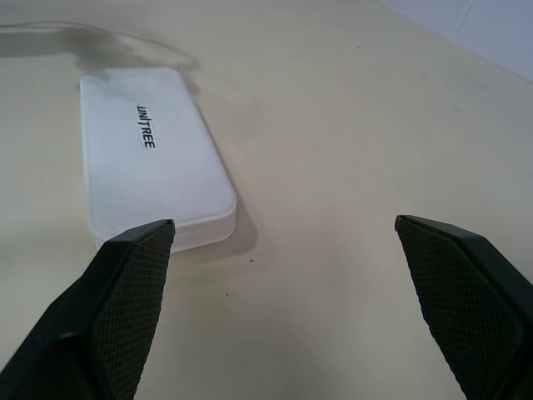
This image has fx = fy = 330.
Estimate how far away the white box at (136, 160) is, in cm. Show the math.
Physical size ≈ 7.7 cm
Opposite edges: (83, 164), (217, 155)
Apparent size = √((217 − 83)² + (164 − 155)²) = 134 px
Depth = focal length × physical size ÷ apparent size = 330 × 7.7 ÷ 134 = 19.0 cm
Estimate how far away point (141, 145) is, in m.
0.204
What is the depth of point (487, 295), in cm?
6.2
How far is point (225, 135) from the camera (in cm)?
26.4
